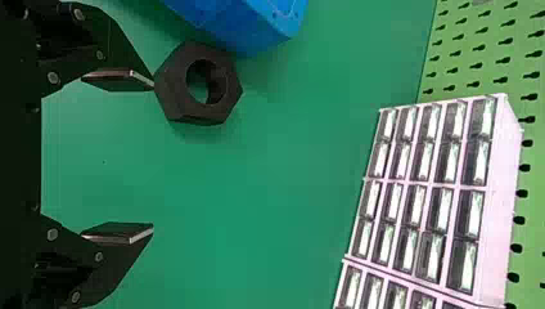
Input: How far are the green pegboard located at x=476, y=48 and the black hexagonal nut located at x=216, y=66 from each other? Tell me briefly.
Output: About 0.672 m, straight-line.
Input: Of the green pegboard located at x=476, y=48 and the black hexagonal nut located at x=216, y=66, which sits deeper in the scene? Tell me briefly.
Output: The green pegboard is more distant.
